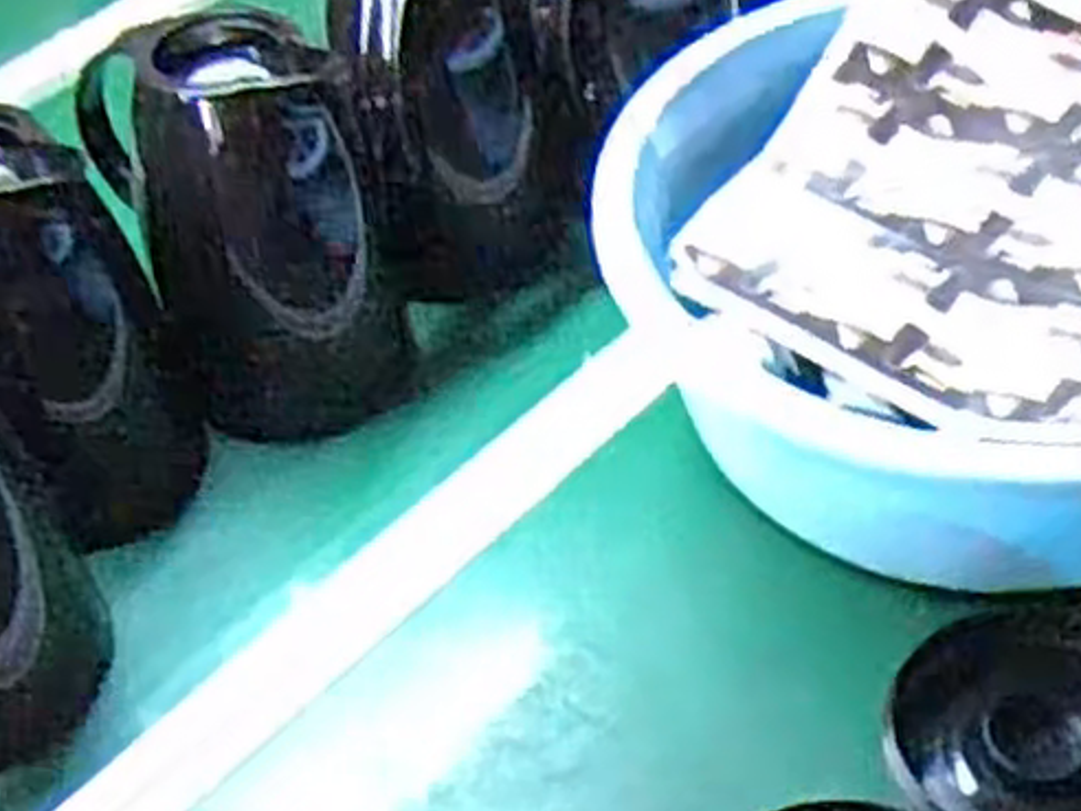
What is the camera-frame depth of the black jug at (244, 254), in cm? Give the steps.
Opposite edges: (164, 18), (356, 427)
True span across the line of sight ≈ 23.5 cm
Apparent span = √((356 - 164)² + (427 - 18)²) = 452 px
Focal length ≈ 1530 px
Distance = focal length · true span / apparent span = 1530 · 23.5 / 452 = 79.5 cm
